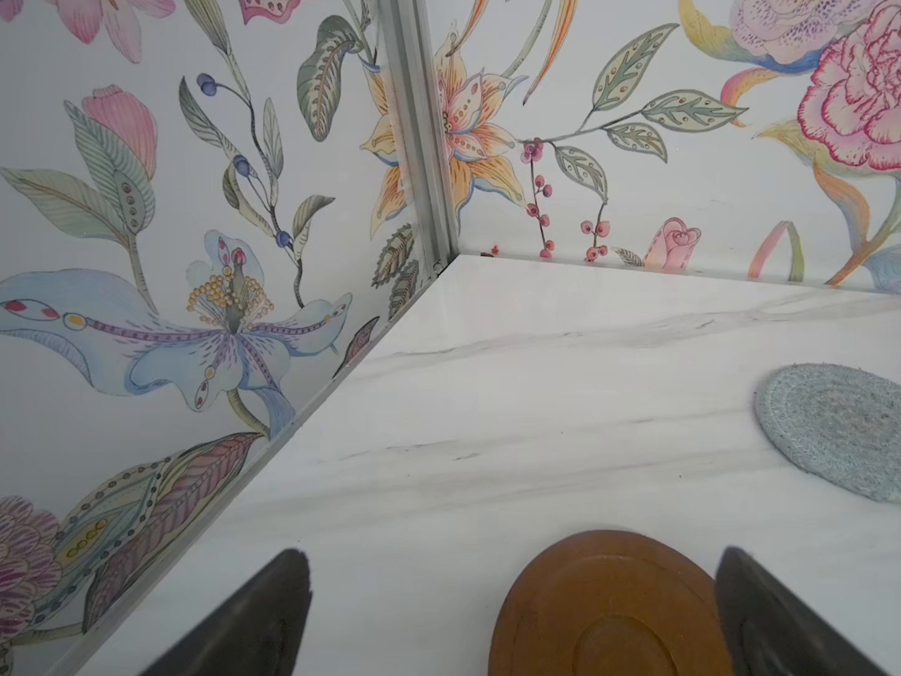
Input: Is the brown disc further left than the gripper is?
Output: no
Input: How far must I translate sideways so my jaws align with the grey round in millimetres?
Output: right by 214 mm
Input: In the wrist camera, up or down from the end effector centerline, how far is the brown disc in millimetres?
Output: down by 96 mm
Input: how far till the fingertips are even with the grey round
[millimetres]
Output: 148 mm
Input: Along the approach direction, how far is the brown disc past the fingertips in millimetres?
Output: 39 mm
